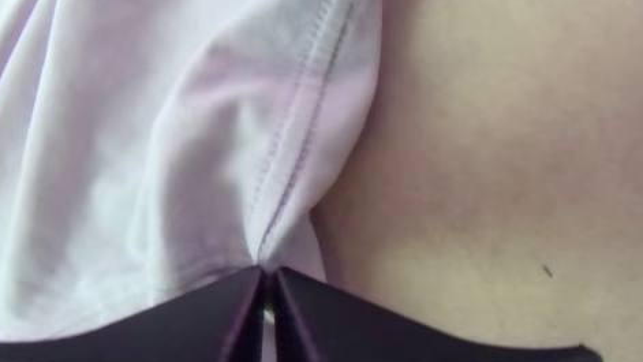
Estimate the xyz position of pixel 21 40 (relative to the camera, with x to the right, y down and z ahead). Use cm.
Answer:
(-12.0, -5.6, 15.5)

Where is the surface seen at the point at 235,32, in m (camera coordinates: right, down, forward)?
(-0.023, -0.040, 0.121)

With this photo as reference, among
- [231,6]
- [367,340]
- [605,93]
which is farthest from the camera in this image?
[231,6]

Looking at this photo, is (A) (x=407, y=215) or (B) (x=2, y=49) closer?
(A) (x=407, y=215)

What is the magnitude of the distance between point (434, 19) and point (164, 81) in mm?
84

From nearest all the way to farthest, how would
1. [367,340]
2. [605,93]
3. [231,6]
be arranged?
[367,340] < [605,93] < [231,6]

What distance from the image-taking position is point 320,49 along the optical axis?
4.61 inches

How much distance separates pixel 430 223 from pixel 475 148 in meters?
0.02

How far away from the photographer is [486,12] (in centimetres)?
11.8

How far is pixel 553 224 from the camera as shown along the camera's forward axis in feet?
0.38

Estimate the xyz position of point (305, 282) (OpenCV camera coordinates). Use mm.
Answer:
(-3, 20, 91)

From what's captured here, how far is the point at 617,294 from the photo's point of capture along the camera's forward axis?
0.11 meters

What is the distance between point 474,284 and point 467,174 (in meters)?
0.03

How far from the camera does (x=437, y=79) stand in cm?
12.3

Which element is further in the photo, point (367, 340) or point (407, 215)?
point (407, 215)

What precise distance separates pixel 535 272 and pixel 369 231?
48mm

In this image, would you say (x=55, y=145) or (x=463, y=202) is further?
(x=55, y=145)

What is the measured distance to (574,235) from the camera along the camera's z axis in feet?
0.37

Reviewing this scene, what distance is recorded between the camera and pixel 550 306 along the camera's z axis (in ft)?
0.38

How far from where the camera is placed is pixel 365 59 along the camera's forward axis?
0.391 ft

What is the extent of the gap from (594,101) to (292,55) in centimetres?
8.2

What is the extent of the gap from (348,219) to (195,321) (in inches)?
2.84

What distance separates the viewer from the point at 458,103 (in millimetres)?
122
